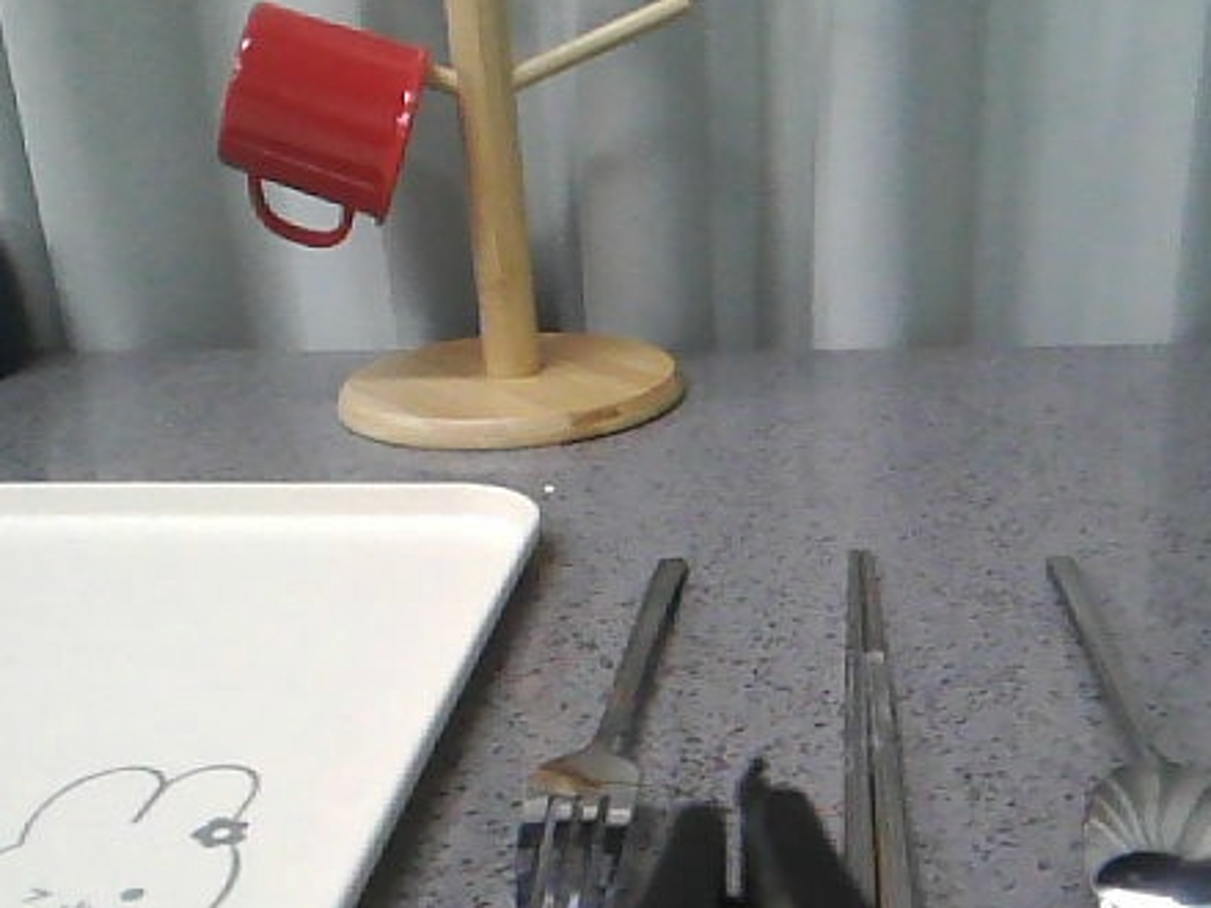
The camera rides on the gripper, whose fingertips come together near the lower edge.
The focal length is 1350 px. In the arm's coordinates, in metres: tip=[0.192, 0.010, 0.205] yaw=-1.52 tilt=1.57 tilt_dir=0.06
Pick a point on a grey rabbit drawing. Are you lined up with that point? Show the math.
Grey rabbit drawing: at (70, 873)
Going straight down, the gripper lands: below the image
Offset right in the image ≈ -0.146 m
Offset up in the image ≈ 0.142 m
Image right, in the arm's axes = (cos(yaw), sin(yaw)) = (cos(-1.52), sin(-1.52)) = (0.051, -0.999)
Image up, in the arm's axes = (-sin(yaw), cos(yaw)) = (0.999, 0.051)
Move = offset right * image right + offset up * image up = -0.146 * (0.051, -0.999) + 0.142 * (0.999, 0.051) = (0.134, 0.153) m
Target = tip + move = (0.192, 0.010) + (0.134, 0.153) = (0.326, 0.163) m
Length of the move = sqrt(0.134^2 + 0.153^2) = 0.203 m
Lined up (within 0.02 m)? 0.203 >= 0.02, so no
